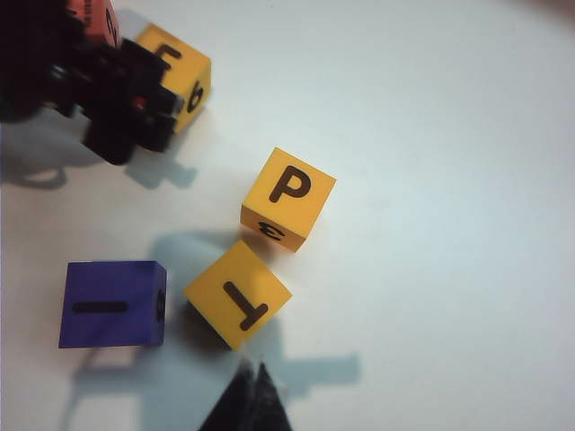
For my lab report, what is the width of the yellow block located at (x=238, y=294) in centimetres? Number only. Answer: 4.9
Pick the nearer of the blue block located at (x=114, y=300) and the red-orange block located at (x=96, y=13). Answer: blue block
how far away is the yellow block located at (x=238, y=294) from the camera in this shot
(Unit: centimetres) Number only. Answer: 25.9
